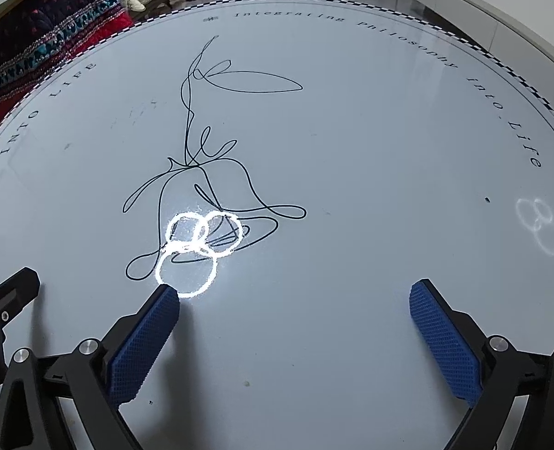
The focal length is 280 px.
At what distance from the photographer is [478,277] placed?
0.113 metres

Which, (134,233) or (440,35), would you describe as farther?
(440,35)

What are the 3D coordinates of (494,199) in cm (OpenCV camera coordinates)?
(13.5, -1.4, 13.7)

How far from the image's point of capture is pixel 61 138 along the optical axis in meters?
0.198

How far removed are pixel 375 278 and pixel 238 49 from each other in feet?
0.870

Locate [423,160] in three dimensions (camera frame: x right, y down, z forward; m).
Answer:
(0.092, -0.040, 0.156)

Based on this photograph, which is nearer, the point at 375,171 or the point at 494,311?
the point at 494,311

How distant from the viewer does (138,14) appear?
1.464m

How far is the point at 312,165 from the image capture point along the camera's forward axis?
0.158 meters

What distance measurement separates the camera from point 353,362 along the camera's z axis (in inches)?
3.97

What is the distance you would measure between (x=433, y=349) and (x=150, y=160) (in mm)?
185

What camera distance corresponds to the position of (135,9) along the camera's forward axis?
4.131 ft

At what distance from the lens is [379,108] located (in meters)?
0.187

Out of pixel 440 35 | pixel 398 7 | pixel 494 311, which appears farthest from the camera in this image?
pixel 398 7

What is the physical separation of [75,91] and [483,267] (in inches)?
16.64

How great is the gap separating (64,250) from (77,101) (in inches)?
7.99

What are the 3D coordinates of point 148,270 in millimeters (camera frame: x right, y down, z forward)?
(-63, 23, 127)

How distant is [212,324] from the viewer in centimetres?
11.3

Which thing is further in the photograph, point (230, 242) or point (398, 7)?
point (398, 7)

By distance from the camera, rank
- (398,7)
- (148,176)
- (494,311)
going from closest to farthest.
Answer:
(494,311) → (148,176) → (398,7)

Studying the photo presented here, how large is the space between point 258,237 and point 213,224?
2.4 centimetres

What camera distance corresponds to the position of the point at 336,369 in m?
0.100

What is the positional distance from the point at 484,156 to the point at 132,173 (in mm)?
241
